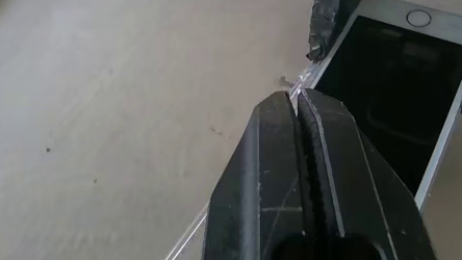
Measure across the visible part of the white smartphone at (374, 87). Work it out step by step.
Actual size ≈ 5.4 cm
Endpoints: (320, 67), (455, 117)
Size in the image = √((455 − 320)² + (117 − 67)²) = 144 px
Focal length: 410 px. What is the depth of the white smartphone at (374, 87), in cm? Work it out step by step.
Distance from the camera = focal length × actual size ÷ size in the image = 410 × 5.4 ÷ 144 = 15.4 cm
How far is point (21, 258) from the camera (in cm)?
14.2
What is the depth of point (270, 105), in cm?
8.2
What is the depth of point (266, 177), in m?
0.064
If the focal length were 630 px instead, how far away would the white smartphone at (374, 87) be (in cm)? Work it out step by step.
Distance from the camera = focal length × actual size ÷ size in the image = 630 × 5.4 ÷ 144 = 23.6 cm
